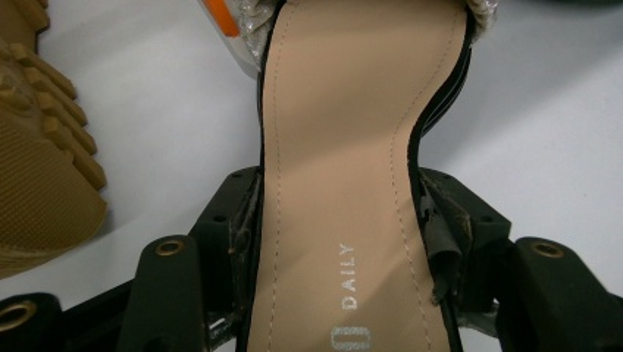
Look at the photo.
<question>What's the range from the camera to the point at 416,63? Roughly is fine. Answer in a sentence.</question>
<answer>It's 0.10 m away.</answer>
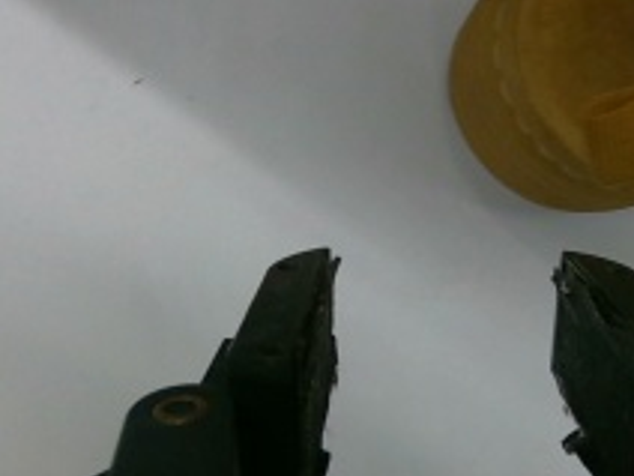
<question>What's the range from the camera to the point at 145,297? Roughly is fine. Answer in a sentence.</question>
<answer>It's 0.24 m away.</answer>
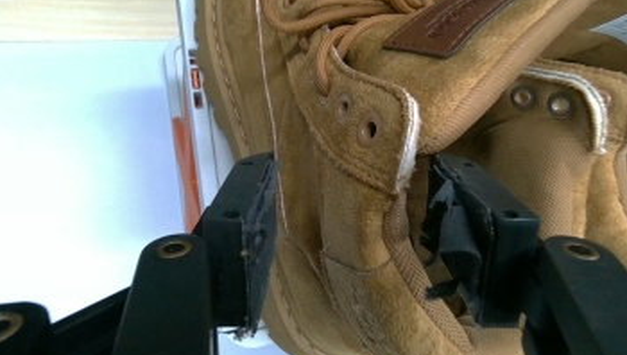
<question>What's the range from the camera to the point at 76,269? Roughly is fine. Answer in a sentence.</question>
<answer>It's 0.34 m away.</answer>
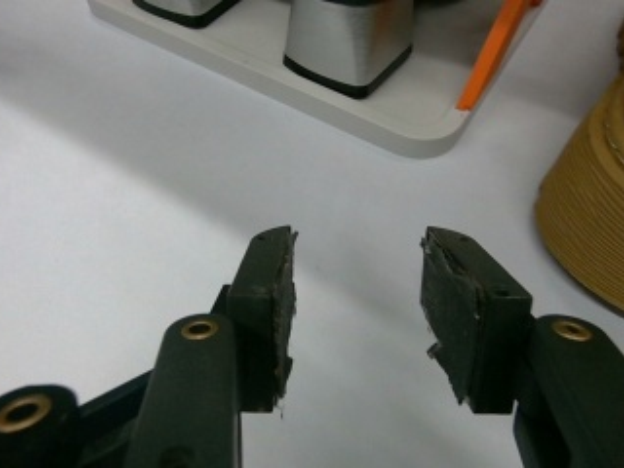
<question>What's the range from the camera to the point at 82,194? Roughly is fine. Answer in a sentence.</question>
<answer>It's 0.18 m away.</answer>
